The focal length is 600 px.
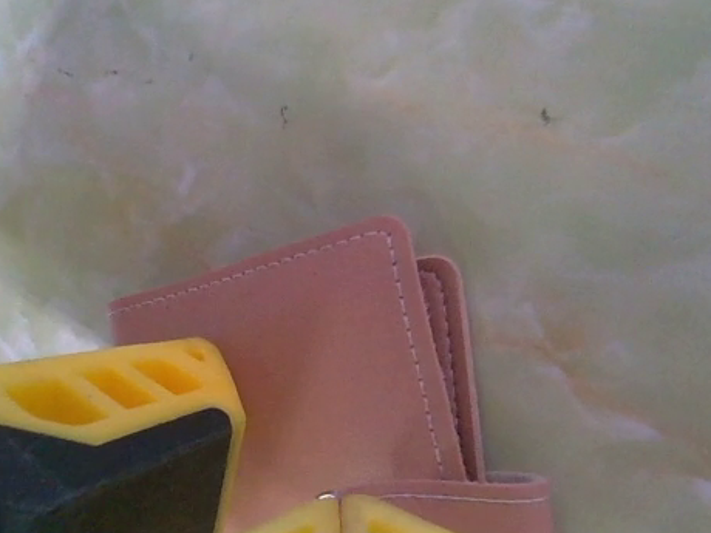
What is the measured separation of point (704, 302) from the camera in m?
0.10

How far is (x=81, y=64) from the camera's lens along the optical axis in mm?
152

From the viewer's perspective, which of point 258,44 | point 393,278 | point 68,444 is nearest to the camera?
point 68,444

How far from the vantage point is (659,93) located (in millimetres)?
101

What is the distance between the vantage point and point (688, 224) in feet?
0.33

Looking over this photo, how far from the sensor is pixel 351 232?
113 millimetres

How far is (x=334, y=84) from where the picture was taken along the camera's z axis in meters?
0.12

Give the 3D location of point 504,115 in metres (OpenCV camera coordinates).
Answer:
(0.027, -0.027, 0.111)

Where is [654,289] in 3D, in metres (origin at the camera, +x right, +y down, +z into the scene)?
(0.049, 0.004, 0.101)

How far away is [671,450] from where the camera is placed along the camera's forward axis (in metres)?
0.10

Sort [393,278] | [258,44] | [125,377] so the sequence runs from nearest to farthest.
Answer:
[125,377] < [393,278] < [258,44]

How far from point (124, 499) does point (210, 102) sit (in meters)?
0.10

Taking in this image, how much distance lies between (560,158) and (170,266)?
0.289ft

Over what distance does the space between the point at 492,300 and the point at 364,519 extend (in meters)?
0.05

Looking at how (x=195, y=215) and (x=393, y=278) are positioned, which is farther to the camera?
(x=195, y=215)

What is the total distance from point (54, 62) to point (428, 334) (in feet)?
0.40

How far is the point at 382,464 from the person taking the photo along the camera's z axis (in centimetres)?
10.9

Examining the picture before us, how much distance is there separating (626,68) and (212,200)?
3.39 inches

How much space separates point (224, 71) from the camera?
0.441ft

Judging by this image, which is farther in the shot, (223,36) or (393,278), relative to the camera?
(223,36)

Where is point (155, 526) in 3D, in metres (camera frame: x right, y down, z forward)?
(-0.026, 0.033, 0.074)

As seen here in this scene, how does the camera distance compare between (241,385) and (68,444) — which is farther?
(241,385)

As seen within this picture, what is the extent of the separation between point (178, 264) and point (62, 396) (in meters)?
0.07
